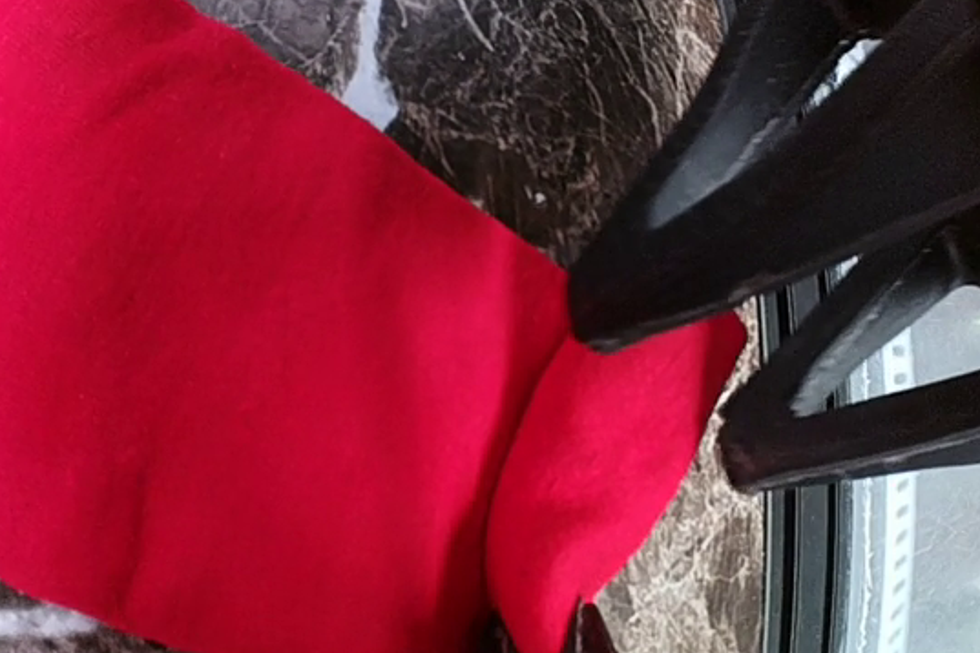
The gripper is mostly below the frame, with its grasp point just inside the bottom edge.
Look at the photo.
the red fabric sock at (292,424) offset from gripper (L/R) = 3.3 cm left
